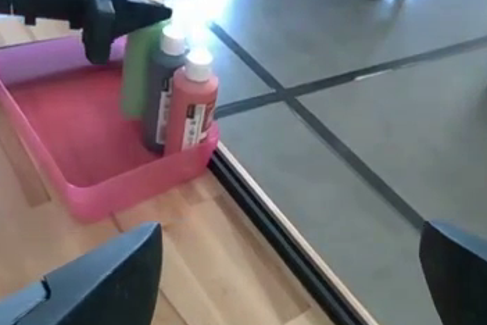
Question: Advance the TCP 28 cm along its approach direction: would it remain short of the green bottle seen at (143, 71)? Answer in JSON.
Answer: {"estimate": true}

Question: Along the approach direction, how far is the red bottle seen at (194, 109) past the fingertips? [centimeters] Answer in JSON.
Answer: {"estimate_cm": 37.2}

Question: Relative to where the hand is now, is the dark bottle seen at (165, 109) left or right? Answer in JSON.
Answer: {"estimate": "left"}

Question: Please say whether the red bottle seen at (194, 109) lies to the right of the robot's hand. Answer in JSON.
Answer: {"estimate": false}

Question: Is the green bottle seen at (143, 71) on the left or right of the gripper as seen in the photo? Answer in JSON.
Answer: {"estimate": "left"}

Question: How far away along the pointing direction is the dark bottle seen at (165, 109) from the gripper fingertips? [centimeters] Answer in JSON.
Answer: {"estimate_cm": 40.8}

